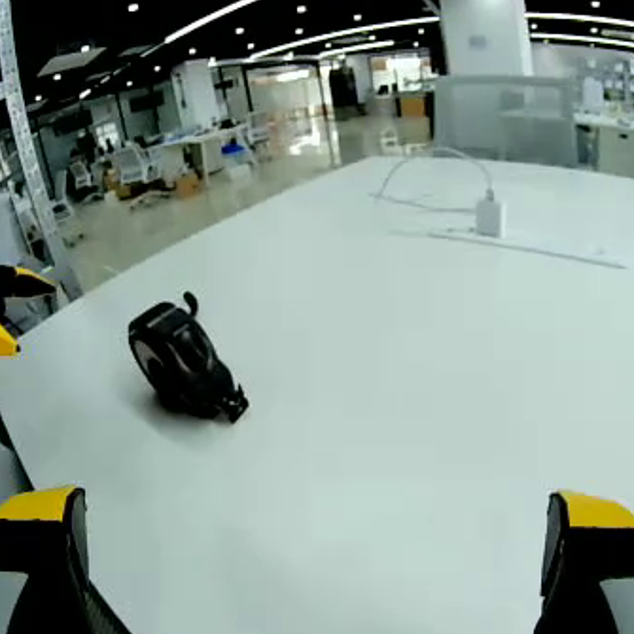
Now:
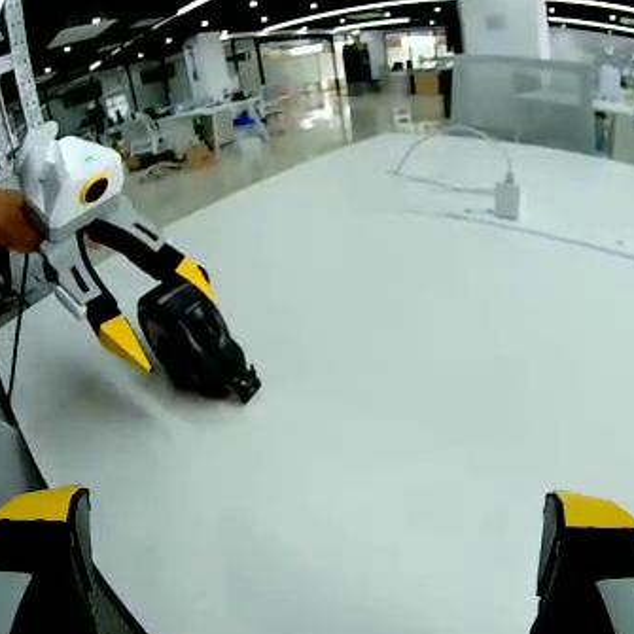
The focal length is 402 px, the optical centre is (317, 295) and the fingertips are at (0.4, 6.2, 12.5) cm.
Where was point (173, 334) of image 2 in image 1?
[162, 356]
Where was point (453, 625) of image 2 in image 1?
[446, 630]
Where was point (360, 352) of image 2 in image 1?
[346, 370]
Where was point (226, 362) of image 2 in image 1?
[214, 383]
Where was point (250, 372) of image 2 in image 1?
[238, 393]
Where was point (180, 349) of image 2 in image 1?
[170, 370]
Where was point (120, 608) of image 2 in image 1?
[119, 628]
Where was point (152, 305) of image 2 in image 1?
[142, 329]
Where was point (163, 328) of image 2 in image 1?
[153, 351]
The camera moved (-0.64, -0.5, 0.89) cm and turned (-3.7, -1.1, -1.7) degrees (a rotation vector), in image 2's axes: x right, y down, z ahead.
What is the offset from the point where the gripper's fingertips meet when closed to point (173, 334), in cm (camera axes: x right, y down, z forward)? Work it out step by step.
Match in image 1: (162, 356)
Lens distortion: too large to triangulate
Estimated depth: about 28.4 cm
Right of the camera: about -10.7 cm
Down from the camera: about 2.9 cm
From the fingertips = (right, down, depth) - fingertips = (-10.7, 2.9, 28.4) - (0.4, 6.2, 12.5) = (-11.1, -3.3, 15.9) cm
If I closed now, would that point be between the fingertips? no
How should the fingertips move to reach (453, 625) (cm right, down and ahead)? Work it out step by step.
Match in image 1: (446, 630)
Lens distortion: large, but it mostly cancels out here
Without the rotation = (446, 630) rotated by (3.7, 1.1, 1.7) degrees = (439, 594)
Disparity in y = 594 - 625 = -31 px
Pixels from centre = 594 - 295 = 299 px
Depth = (focal length * move down - pixels from centre * move ahead) / disparity = (402 * (-0.5) - 299 * 0.89) / (-31) = (-201 - 266.11) / (-31) = -467.11 / (-31) = 15.1 cm
Right of the camera: about 7.2 cm
Down from the camera: about 17.6 cm
From the fingertips = (right, down, depth) - fingertips = (7.2, 17.6, 15.1) - (0.4, 6.2, 12.5) = (6.8, 11.4, 2.6) cm
If I closed now, would that point be between the fingertips? no
